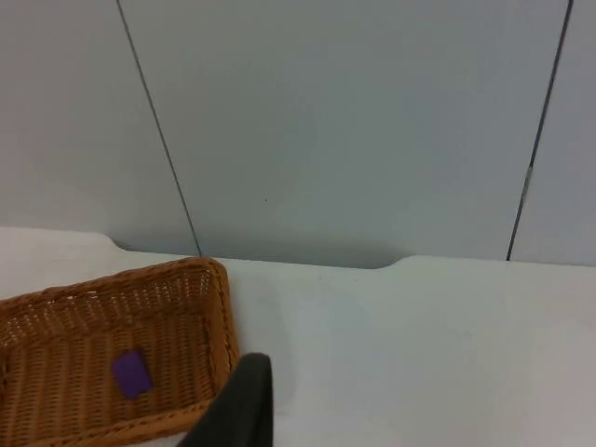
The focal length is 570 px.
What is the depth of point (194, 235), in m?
0.78
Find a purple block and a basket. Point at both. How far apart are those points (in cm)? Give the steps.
Purple block: at (131, 373), depth: about 59.9 cm
Basket: at (56, 410), depth: about 60.5 cm
Offset across the image: about 9.0 cm
Depth offset = 60.5 - 59.9 = 0.6 cm
Total distance = sqrt(offset across the image^2 + depth offset^2) = sqrt(9.0^2 + 0.6^2) = 9.0 cm
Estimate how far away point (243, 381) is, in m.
0.10
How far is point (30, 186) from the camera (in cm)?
77.5
